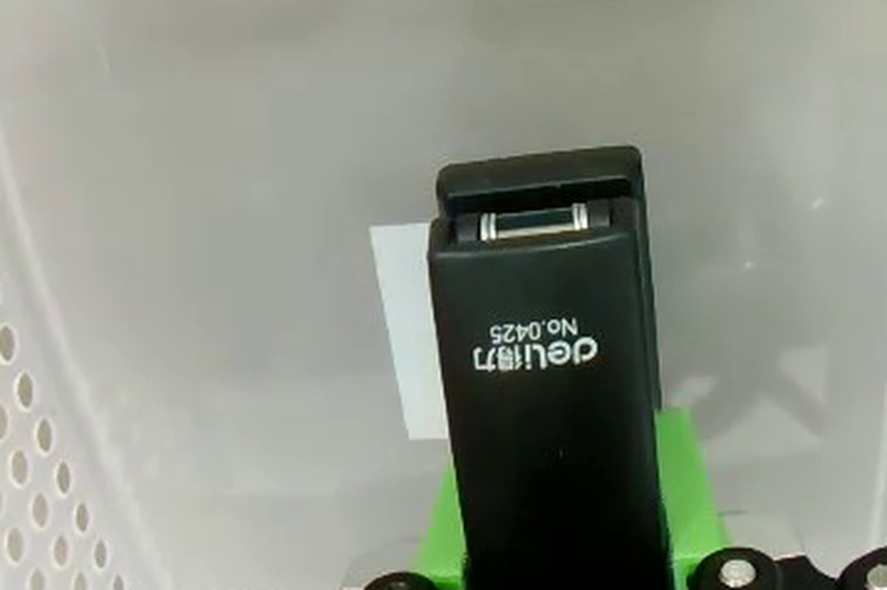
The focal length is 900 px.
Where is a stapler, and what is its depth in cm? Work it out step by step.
Position in the image: (551, 511)
Opposite edges: (457, 479), (657, 462)
Size in the image = √((657 - 457)² + (479 - 462)²) = 201 px
Real size ≈ 2.6 cm
Distance = focal length · real size / size in the image = 900 · 2.6 / 201 = 11.6 cm
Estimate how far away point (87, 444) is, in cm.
18.8
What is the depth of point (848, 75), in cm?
15.5
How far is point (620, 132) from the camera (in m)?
0.16
